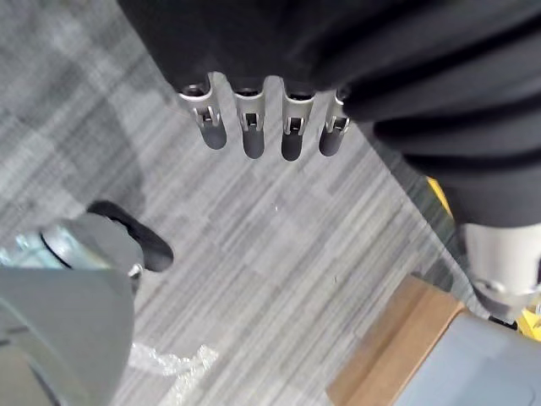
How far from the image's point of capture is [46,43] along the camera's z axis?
44.8 centimetres

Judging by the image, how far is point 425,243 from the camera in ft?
3.08

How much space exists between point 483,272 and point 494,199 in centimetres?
3.1

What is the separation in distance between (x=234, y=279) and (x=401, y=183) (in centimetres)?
58.2

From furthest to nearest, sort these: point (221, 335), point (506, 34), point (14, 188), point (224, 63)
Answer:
point (221, 335), point (14, 188), point (224, 63), point (506, 34)

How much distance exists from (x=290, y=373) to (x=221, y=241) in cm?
51.2

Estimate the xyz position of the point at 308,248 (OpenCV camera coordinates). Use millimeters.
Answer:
(94, 87, 753)

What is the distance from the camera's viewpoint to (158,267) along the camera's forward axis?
1.964 ft

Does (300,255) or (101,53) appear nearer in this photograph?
(101,53)

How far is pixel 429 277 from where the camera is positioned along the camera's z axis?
3.247ft

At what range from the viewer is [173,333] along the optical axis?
25.99 inches

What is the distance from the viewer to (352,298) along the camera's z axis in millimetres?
865

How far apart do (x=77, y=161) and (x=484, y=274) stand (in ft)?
2.04

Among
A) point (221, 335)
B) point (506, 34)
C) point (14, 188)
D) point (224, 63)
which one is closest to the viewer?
point (506, 34)

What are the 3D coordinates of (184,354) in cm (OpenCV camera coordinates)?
(-23.6, 35.4, 68.4)

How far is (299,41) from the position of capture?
64 millimetres

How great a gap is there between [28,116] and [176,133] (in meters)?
0.24

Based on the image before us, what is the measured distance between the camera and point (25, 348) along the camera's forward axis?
16.2 centimetres

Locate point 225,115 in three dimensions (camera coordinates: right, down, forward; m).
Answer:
(-0.113, -0.227, 0.585)

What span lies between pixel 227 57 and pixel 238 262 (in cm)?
63.3

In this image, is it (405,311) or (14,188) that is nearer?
(14,188)

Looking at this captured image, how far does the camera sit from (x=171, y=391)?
69.4 cm
